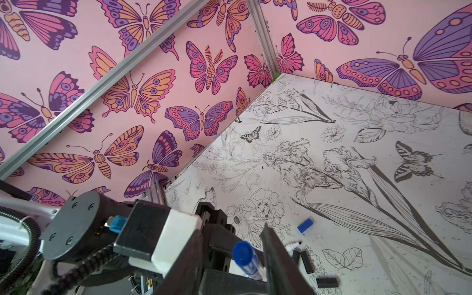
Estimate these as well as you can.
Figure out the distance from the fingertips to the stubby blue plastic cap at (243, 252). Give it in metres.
0.012
